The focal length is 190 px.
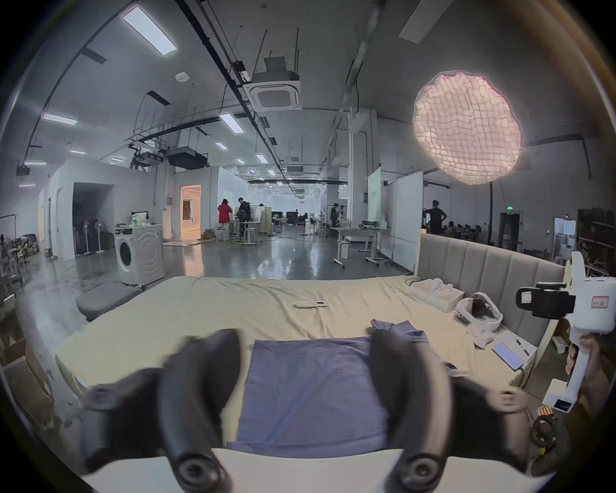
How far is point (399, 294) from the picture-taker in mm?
1016

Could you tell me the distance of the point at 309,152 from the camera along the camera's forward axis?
25.036 feet

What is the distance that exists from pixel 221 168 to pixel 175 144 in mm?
2278

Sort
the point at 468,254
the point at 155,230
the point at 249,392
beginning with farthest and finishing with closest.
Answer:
the point at 155,230
the point at 468,254
the point at 249,392

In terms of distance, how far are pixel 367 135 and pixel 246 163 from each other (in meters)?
5.134

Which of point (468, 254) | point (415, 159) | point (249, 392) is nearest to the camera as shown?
point (249, 392)

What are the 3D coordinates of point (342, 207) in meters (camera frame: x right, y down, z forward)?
(1.411, -1.562, 7.349)

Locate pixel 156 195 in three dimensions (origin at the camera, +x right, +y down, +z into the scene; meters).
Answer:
(-6.186, -2.126, 5.797)

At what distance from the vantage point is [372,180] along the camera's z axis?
178.48 inches

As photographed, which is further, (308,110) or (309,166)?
(309,166)

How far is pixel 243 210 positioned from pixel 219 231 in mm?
1197

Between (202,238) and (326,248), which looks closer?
(326,248)

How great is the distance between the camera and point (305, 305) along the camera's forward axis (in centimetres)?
90.0

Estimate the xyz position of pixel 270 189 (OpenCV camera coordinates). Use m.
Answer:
(-1.549, -2.361, 7.444)

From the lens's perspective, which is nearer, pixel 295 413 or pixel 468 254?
pixel 295 413

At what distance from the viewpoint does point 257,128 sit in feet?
16.167

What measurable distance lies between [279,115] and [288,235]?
4.836 m

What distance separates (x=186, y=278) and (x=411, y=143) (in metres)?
8.635

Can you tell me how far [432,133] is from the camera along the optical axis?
101.5 centimetres

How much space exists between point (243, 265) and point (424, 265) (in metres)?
3.138

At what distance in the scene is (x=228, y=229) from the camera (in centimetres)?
642.6

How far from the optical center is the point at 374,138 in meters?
5.855

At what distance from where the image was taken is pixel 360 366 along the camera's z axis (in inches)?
18.98
